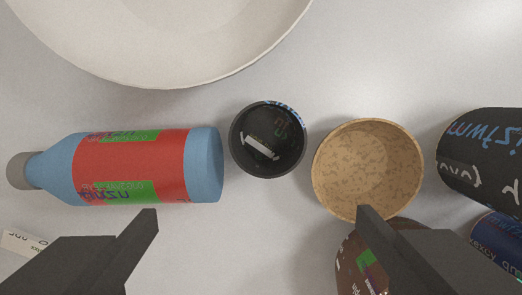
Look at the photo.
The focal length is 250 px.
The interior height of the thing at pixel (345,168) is 2.9 cm.
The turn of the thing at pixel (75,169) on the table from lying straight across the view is 3 degrees.
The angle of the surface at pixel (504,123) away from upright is 0 degrees.
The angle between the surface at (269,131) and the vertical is 90 degrees.
